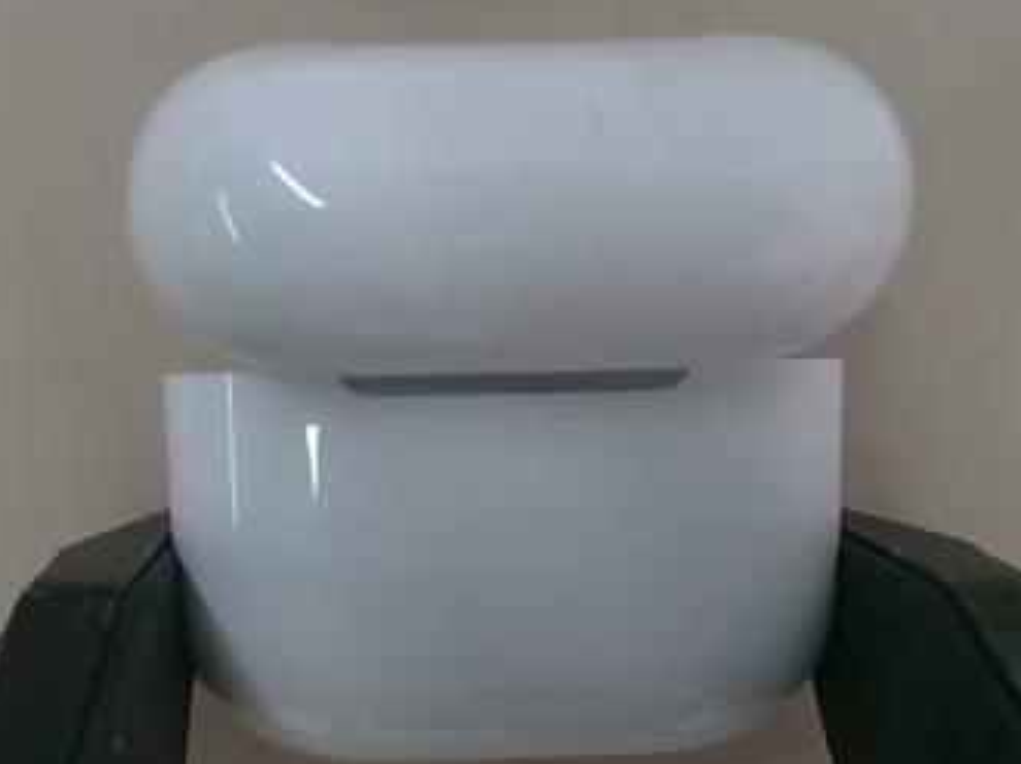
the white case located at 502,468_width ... 4.7 cm
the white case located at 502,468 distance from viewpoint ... 8.4 cm
